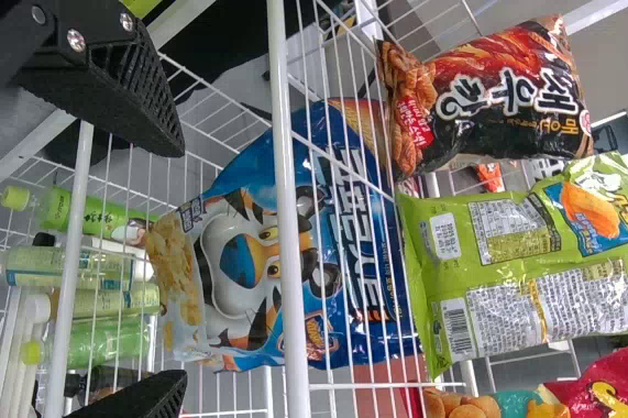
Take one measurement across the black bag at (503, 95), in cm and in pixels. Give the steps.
Physical size ≈ 17.4 cm
Edges: (392, 111), (578, 85)
Size in pixels = √((578 − 392)² + (111 − 85)²) = 188 px
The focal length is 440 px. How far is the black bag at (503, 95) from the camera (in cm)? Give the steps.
Depth = focal length × physical size / size in pixels = 440 × 17.4 / 188 = 40.7 cm
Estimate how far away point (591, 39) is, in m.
1.652
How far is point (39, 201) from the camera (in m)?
0.609
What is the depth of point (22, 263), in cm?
55.7
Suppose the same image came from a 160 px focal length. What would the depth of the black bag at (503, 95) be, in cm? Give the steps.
Depth = focal length × physical size / size in pixels = 160 × 17.4 / 188 = 14.8 cm
